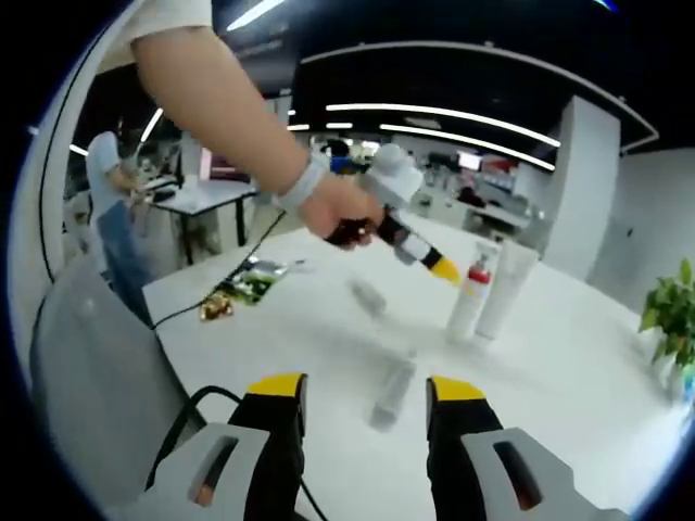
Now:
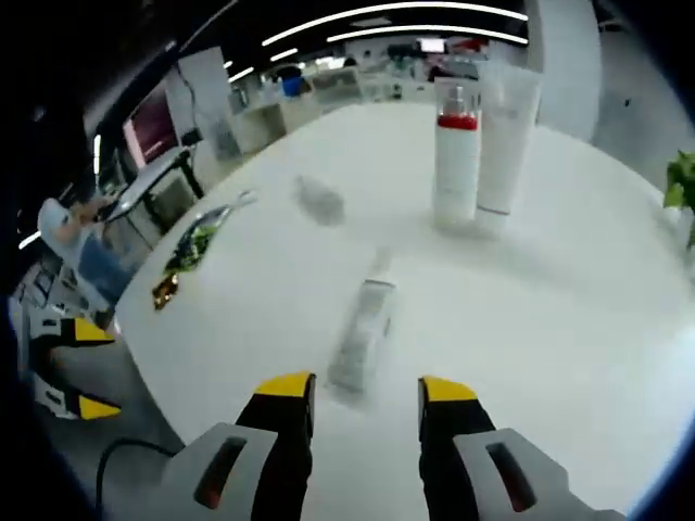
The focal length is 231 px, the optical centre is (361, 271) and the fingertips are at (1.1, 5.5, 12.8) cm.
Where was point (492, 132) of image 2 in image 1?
[498, 287]
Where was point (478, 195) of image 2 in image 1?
[478, 325]
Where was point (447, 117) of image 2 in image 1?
[474, 273]
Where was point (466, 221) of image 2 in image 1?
[467, 341]
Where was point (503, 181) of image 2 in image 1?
[496, 318]
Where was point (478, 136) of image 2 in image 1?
[488, 287]
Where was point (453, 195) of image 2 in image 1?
[463, 322]
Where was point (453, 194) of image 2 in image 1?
[464, 321]
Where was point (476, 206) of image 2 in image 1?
[475, 332]
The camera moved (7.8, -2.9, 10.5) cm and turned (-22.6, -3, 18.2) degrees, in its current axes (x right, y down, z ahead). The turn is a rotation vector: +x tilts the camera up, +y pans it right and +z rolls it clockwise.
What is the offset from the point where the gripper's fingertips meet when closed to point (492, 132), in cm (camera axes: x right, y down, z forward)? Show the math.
Same point in image 1: (498, 287)
Lens distortion: too large to triangulate
Estimated depth ~ 14.9 cm
Right of the camera ~ 11.3 cm
Down from the camera ~ -12.0 cm
Offset = (right, down, depth) - fingertips = (11.3, -12.0, 14.9) - (1.1, 5.5, 12.8) = (10.2, -17.5, 2.1) cm
If I closed now, would that point be between the fingertips? no
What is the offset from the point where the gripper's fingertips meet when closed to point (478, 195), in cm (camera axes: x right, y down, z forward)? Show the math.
Same point in image 1: (478, 325)
Lens distortion: too large to triangulate
Estimated depth ~ 20.6 cm
Right of the camera ~ 12.0 cm
Down from the camera ~ -7.8 cm
Offset = (right, down, depth) - fingertips = (12.0, -7.8, 20.6) - (1.1, 5.5, 12.8) = (10.9, -13.3, 7.8) cm
If I closed now, would that point be between the fingertips? no
